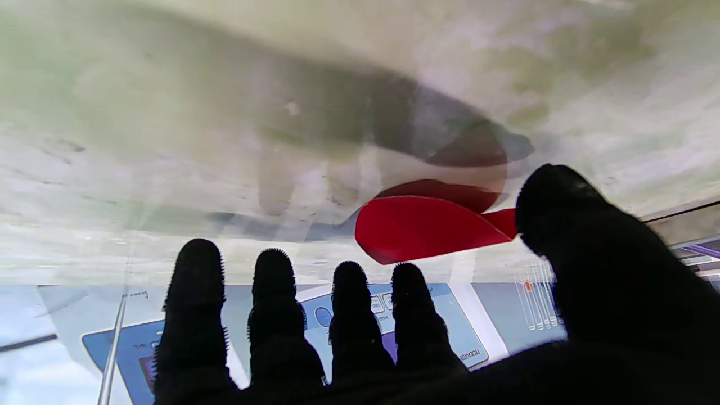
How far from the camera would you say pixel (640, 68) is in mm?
68 mm
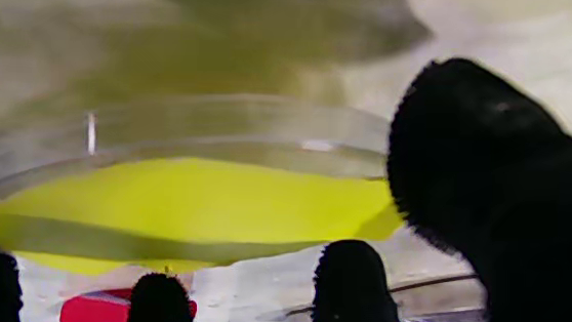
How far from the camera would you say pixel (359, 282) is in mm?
136 mm
